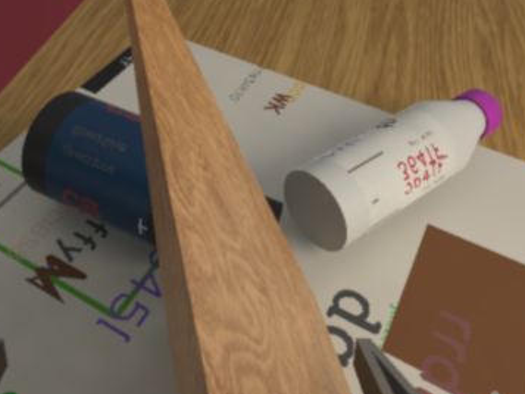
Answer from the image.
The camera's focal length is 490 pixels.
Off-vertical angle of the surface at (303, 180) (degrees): 1
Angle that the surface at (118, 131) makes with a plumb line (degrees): 88
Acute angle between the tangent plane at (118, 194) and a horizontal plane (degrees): 58
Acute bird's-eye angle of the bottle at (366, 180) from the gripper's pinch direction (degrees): 35
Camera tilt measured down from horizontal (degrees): 51
